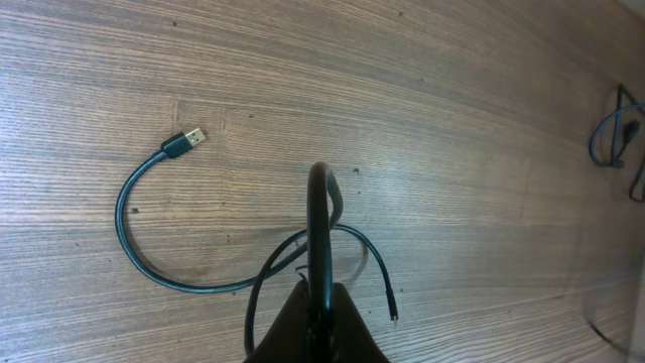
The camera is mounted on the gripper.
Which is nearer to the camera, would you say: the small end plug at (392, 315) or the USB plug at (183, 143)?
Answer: the USB plug
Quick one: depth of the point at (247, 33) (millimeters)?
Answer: 275 mm
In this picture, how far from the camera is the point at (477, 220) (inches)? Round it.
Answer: 17 in
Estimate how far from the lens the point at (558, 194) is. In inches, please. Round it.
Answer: 21 in
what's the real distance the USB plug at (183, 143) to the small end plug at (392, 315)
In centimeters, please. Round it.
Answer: 29 cm
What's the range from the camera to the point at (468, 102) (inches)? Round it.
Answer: 16 in
